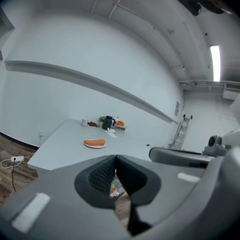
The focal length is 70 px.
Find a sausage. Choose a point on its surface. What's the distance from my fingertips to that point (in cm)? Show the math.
Where the fingertips would meet: pixel (117, 152), depth ≈ 11.0 cm
Sausage: pixel (94, 143), depth ≈ 48.7 cm
Ahead = object depth - fingertip depth = 48.7 - 11.0 = 37.7 cm
Right of the fingertips ≈ -14.2 cm
Down from the fingertips ≈ 11.4 cm
Distance = √(ahead² + right² + down²) = √(37.7² + (-14.2)² + 11.4²) = 41.9 cm
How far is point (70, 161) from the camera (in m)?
0.287
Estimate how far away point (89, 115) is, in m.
1.156
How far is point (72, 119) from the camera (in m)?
1.027
